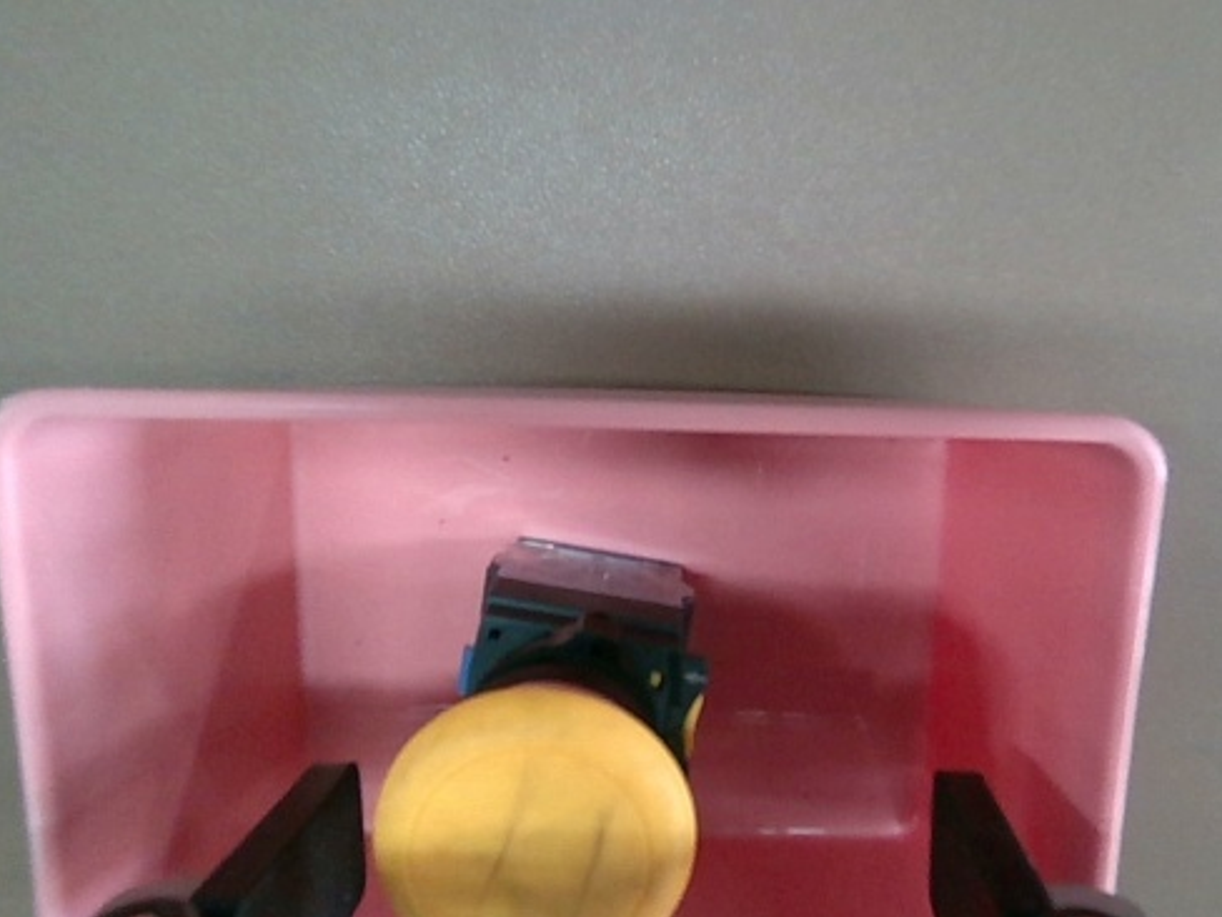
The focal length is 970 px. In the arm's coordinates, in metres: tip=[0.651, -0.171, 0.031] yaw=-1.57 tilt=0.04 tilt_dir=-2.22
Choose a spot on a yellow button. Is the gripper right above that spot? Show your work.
Yellow button: at (539, 815)
Spot straight below the gripper: (656, 795)
Gap right in the image ≈ -0.012 m
Gap up in the image ≈ 0.023 m (measured parallel to the ground, though from here the point appears below the landing spot)
Image right, in the arm's axes = (cos(yaw), sin(yaw)) = (cos(-1.57), sin(-1.57)) = (0.001, -1.000)
Image up, in the arm's axes = (-sin(yaw), cos(yaw)) = (1.000, 0.001)
Move = gap right × image right + gap up × image up = -0.012 × (0.001, -1.000) + 0.023 × (1.000, 0.001) = (0.023, 0.012) m
Goal = tip + move = (0.651, -0.171) + (0.023, 0.012) = (0.674, -0.159) m
Distance to move = √(0.023² + 0.012²) = 0.026 m
Lined up (within 0.02 m)? 0.026 ≥ 0.02, so no
